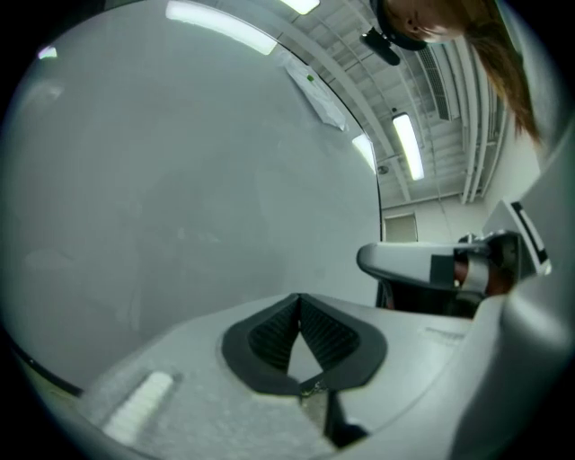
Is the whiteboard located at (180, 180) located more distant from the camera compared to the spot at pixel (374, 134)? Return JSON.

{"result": false}

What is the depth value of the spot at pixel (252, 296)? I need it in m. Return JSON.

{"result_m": 0.124}

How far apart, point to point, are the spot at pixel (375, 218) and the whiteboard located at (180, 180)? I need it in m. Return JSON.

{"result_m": 0.468}

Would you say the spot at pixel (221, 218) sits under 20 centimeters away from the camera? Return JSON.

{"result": true}

